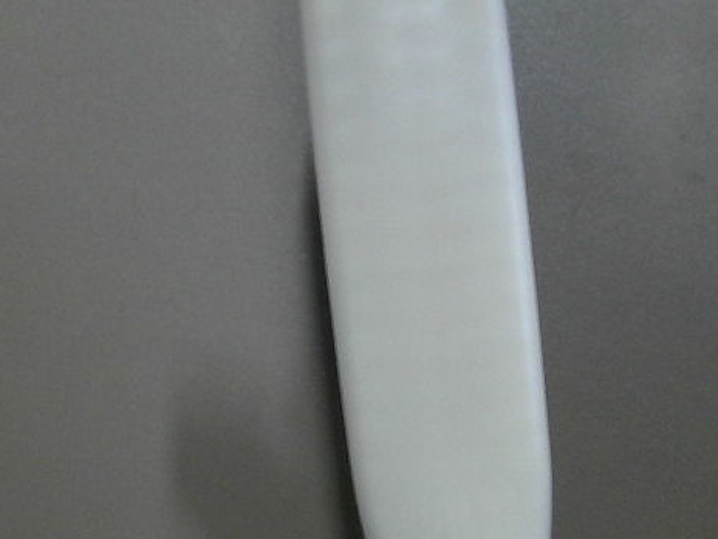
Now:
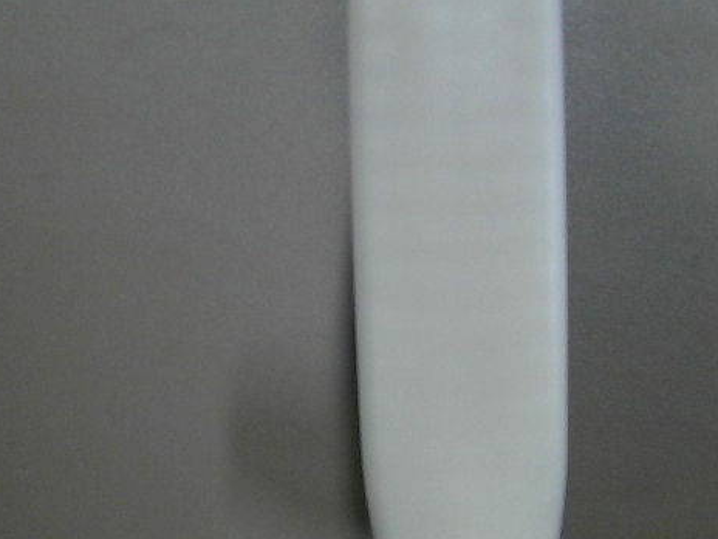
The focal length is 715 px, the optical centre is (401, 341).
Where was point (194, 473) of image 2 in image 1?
[18, 452]
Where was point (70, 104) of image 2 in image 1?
out of view
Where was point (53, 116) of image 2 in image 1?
out of view
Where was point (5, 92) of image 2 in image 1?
out of view
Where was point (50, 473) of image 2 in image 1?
out of view
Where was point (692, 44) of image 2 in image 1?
out of view
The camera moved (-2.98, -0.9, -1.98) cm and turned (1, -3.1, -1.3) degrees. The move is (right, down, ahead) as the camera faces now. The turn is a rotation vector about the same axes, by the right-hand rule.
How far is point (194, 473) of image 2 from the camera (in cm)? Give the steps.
In image 1: (18, 452)
Lens distortion: small
Corrected for the turn = (18, 452) rotated by (-1, 3.1, 1.3) degrees = (63, 454)
Parallax in x = 63 − 194 = -131 px
Pixels from centre = 63 − 401 = -338 px
Depth = (focal length × move right − pixels from centre × move ahead) / parallax = (715 × (-2.98) − (-338) × (-1.98)) / (-131) = (-2130.7 − 669.24) / (-131) = -2799.94 / (-131) = 21.4 cm
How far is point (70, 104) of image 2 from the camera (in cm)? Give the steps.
In image 1: out of view, so can't triangulate
Depth by eye ≈ 21.8 cm
